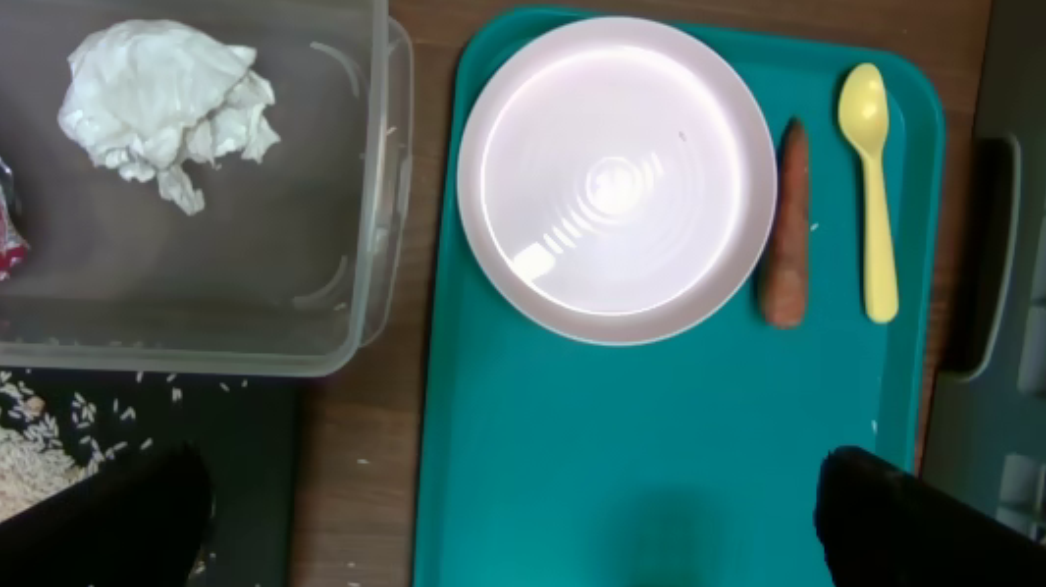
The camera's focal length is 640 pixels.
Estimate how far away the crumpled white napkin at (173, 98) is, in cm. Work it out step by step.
True size ≈ 8.5 cm
Endpoints: (130, 180), (207, 36)
Size in the image = √((207 - 130)² + (180 - 36)²) = 163 px
Depth = focal length · true size / size in the image = 640 · 8.5 / 163 = 33.4 cm
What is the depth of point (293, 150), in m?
0.362
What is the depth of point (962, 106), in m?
0.413
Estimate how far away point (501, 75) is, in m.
0.358
